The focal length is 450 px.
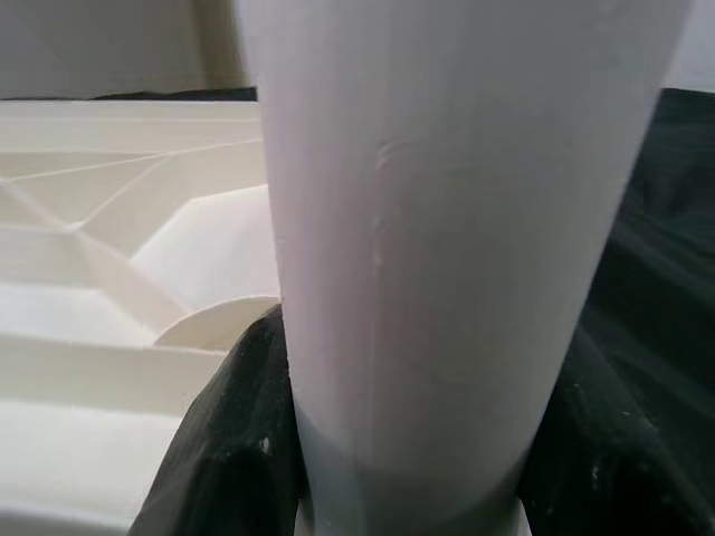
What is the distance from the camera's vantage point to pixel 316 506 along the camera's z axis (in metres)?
0.065

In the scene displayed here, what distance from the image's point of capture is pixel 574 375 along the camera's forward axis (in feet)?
0.189

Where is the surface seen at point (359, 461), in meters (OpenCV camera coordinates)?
(0.000, 0.025, 0.057)

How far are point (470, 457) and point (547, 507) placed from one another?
0.047 ft

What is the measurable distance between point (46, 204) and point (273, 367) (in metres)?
0.219

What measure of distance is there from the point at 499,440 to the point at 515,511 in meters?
0.019

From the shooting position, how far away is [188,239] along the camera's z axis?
0.214 meters

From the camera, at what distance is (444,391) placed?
5.2cm

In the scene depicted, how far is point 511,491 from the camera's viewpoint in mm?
63

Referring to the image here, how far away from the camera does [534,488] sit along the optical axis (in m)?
0.061

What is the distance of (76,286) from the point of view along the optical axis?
0.617 ft

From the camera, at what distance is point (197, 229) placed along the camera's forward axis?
22.2 centimetres

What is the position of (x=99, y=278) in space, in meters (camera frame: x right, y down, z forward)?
(-0.109, 0.007, 0.192)

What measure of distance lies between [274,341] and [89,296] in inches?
5.94

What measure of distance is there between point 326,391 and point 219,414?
0.014m

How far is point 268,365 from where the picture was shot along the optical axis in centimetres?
6.3

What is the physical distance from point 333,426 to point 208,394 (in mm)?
19

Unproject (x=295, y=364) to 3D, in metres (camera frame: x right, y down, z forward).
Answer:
(-0.008, 0.013, 0.059)
